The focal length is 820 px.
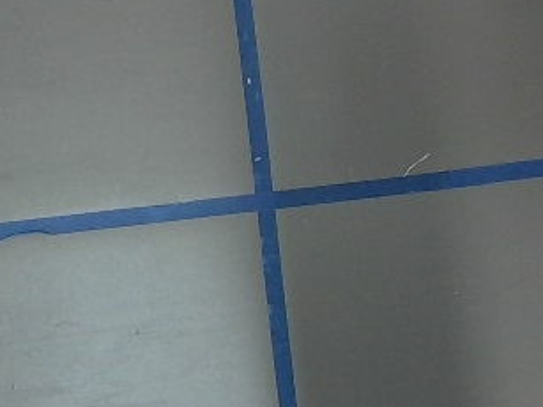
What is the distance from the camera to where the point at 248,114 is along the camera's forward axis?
1.474 ft

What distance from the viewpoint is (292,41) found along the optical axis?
44.6cm

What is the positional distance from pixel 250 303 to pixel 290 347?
0.03 metres

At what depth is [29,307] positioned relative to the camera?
0.46 metres

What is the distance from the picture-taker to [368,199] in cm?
45.4

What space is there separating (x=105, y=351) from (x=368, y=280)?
152 mm

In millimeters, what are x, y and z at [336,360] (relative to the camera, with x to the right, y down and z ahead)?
(36, 87, 462)

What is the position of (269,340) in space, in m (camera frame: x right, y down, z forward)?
(-0.001, 0.076, 0.461)

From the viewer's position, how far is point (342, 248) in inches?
17.97

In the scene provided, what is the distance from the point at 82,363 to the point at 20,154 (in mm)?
122

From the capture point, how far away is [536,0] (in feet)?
1.46

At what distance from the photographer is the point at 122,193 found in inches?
17.83

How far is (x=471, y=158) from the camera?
452mm

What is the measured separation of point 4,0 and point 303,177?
7.55 inches

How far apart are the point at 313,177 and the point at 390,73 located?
0.232 feet

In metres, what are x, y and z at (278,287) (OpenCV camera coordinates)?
(0.004, 0.047, 0.458)

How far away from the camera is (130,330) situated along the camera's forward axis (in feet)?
1.51

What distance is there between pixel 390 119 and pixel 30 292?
22.2 cm
